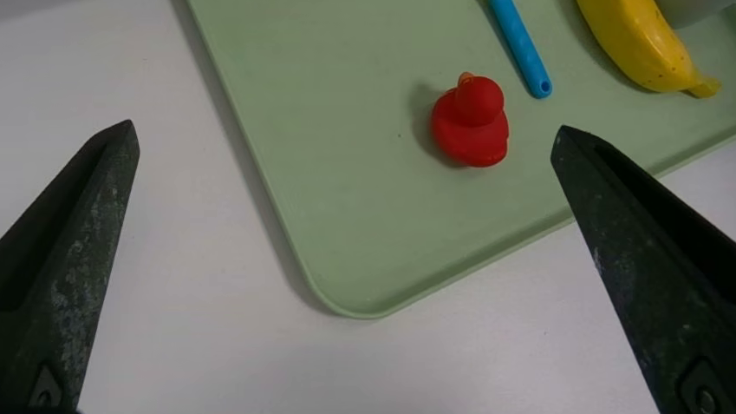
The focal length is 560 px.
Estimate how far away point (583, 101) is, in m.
0.36
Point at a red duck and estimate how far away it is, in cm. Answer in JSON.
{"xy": [468, 112], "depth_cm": 30.7}
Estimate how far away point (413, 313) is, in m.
0.30
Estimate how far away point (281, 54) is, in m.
0.33
